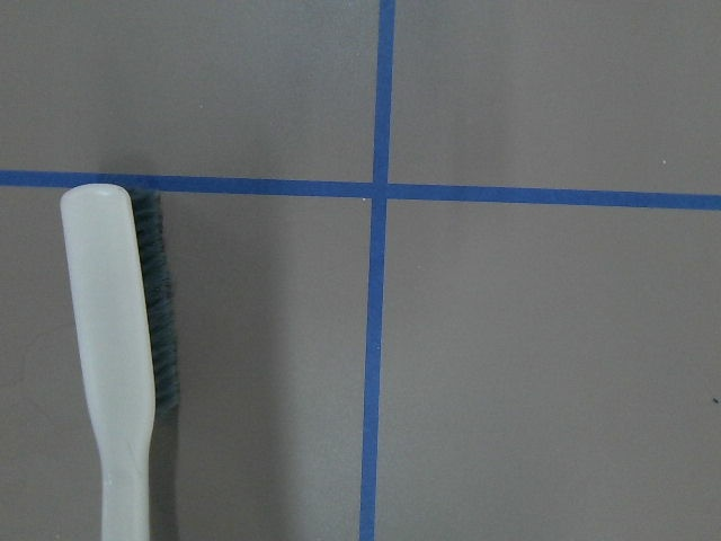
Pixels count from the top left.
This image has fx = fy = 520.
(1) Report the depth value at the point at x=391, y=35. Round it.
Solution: 33 centimeters.
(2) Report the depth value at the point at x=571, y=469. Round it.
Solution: 35 centimeters.
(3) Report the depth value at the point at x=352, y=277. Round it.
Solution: 34 centimeters.
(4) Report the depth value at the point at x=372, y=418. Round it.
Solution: 34 centimeters.
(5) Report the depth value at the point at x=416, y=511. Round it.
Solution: 35 centimeters.
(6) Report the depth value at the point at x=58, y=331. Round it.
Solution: 34 centimeters.
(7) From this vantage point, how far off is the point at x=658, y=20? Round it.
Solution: It's roughly 34 centimeters from the lens.
